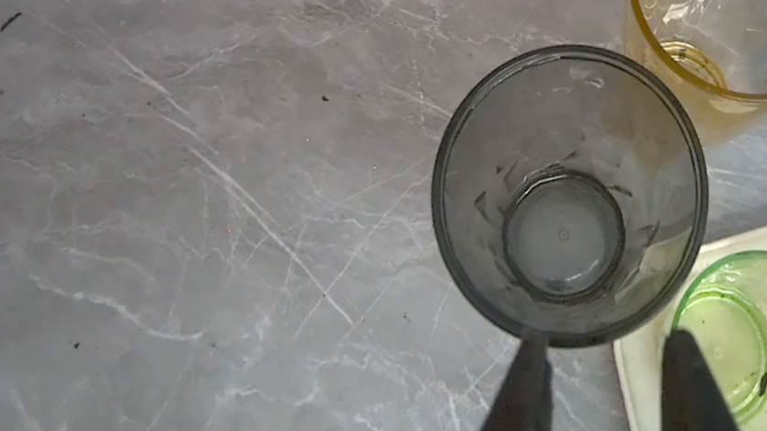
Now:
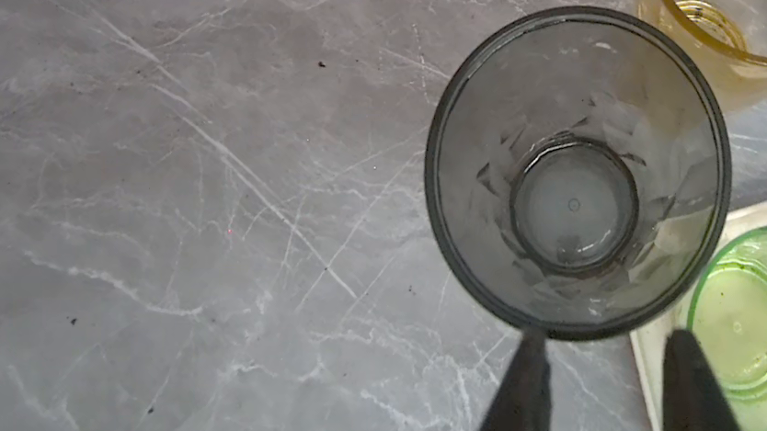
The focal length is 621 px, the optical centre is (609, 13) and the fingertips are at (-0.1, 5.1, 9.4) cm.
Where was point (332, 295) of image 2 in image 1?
[329, 321]
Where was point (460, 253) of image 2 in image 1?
[463, 267]
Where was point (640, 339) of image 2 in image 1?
[625, 366]
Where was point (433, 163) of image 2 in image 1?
[439, 186]
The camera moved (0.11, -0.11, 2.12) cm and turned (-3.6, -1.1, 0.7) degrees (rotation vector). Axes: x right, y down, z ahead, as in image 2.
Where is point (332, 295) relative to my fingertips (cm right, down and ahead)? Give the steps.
Same point in image 1: (329, 321)
Lens distortion: small
Corrected for the turn = (329, 321) rotated by (3.6, 1.1, -0.7) degrees = (354, 275)
Disparity in x = 354 - 332 = 22 px
Pixels from centre = 354 - 609 = -255 px
Depth = (focal length * move right - pixels from centre * move ahead) / disparity = (621 * 0.11 - (-255) * 2.12) / 22 = (68.31 - (-540.6)) / 22 = 608.91 / 22 = 27.7 cm
Right of the camera ≈ -12.3 cm
Down from the camera ≈ 11.8 cm
Offset = (right, down, depth) - fingertips = (-12.3, 11.8, 27.7) - (-0.1, 5.1, 9.4) = (-12.2, 6.7, 18.3) cm
Between the fingers? no
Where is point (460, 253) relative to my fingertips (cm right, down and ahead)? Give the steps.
Same point in image 1: (463, 267)
Lens distortion: small
Corrected for the turn = (463, 267) rotated by (3.6, 1.1, -0.7) degrees = (482, 223)
Disparity in y = 223 - 253 = -30 px
Pixels from centre = 223 - 13 = 210 px
Depth = (focal length * move down - pixels from centre * move ahead) / disparity = (621 * (-0.11) - 210 * 2.12) / (-30) = (-68.31 - 445.2) / (-30) = -513.51 / (-30) = 17.1 cm
Right of the camera ≈ -4.1 cm
Down from the camera ≈ 6.2 cm
Offset = (right, down, depth) - fingertips = (-4.1, 6.2, 17.1) - (-0.1, 5.1, 9.4) = (-4.0, 1.1, 7.7) cm
Between the fingers? no
